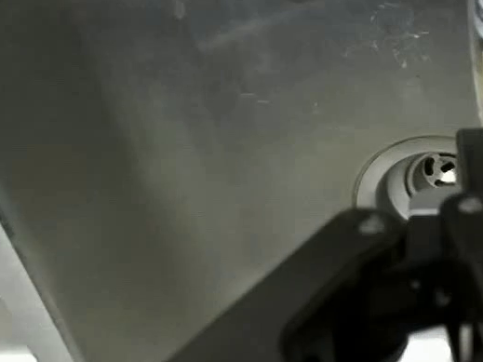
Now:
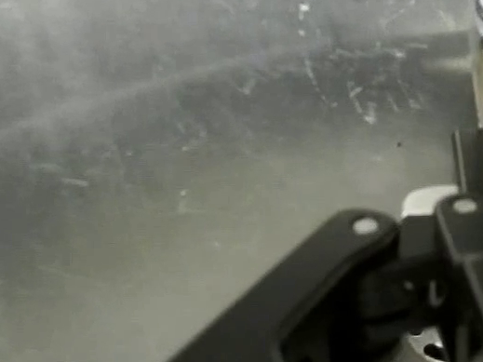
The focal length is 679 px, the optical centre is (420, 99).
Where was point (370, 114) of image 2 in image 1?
[404, 63]
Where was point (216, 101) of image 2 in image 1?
[331, 61]
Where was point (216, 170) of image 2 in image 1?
[331, 92]
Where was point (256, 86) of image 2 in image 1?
[350, 53]
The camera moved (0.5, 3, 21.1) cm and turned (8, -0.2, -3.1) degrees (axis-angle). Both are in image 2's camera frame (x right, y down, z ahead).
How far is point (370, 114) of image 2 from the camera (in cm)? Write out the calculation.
Same point in image 1: (404, 63)
Lens distortion: small
Corrected for the turn = (404, 63) rotated by (-8, 0.2, 3.1) degrees = (406, 157)
Disparity in y = 157 - 114 = 43 px
Pixels from centre = 157 - 99 = 58 px
Depth = (focal length * move down - pixels from centre * move ahead) / disparity = (679 * 3 - 58 * 21.1) / 43 = (2037 - 1223.8) / 43 = 813.2 / 43 = 18.9 cm
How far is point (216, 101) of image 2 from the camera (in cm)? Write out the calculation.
Same point in image 1: (331, 61)
Lens distortion: small
Corrected for the turn = (331, 61) rotated by (-8, 0.2, 3.1) degrees = (333, 151)
Disparity in x = 333 - 216 = 117 px
Pixels from centre = 333 - 420 = -87 px
Depth = (focal length * move right - pixels from centre * move ahead) / disparity = (679 * 0.5 - (-87) * 21.1) / 117 = (339.5 - (-1835.7)) / 117 = 2175.2 / 117 = 18.6 cm
